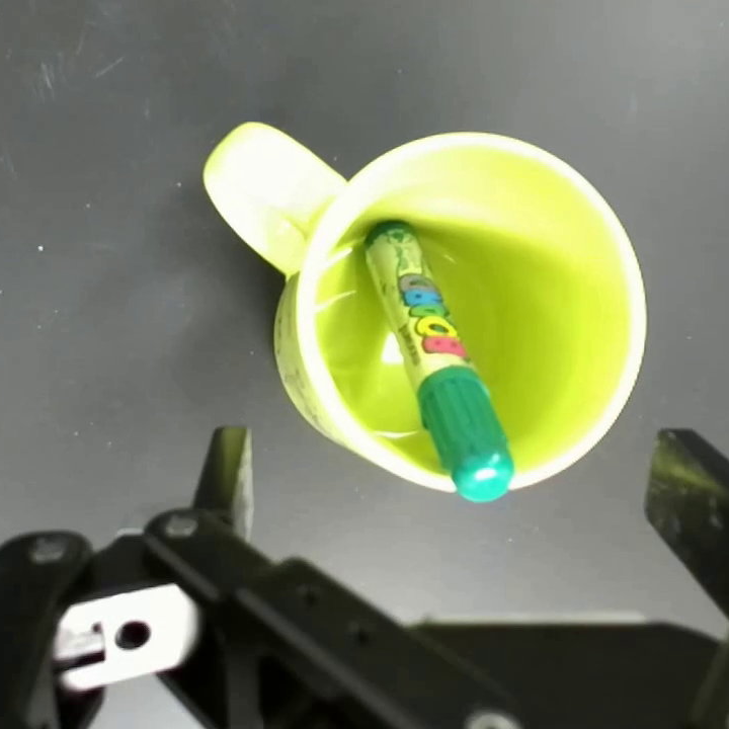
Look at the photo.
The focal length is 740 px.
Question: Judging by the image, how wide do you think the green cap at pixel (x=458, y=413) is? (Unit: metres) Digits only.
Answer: 0.016

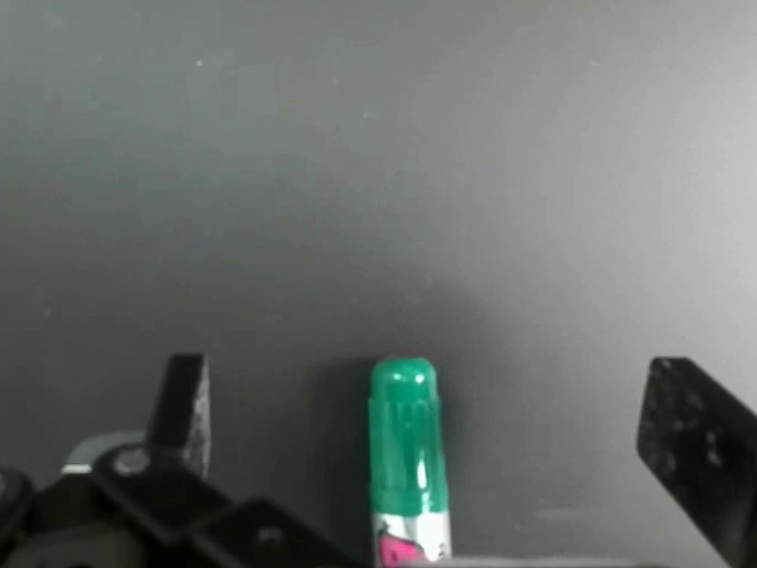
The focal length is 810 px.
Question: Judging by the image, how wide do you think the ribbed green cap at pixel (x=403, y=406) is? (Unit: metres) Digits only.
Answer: 0.016

